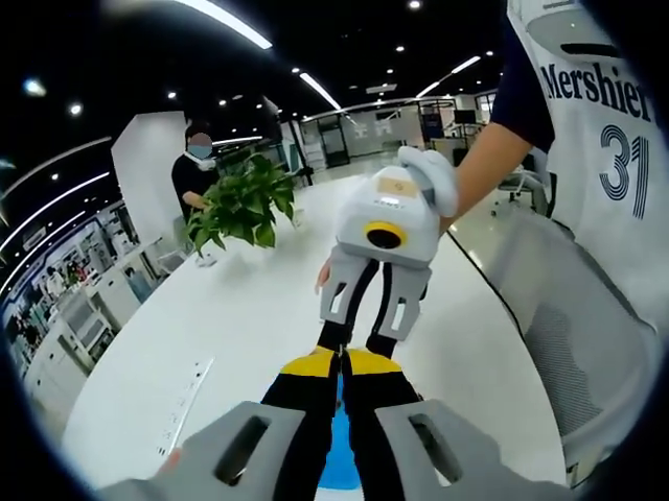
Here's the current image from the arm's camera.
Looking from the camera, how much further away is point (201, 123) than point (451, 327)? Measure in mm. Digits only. 834
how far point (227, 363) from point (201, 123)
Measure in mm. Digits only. 1584
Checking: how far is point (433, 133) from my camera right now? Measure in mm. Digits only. 5106
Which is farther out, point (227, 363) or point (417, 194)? point (227, 363)
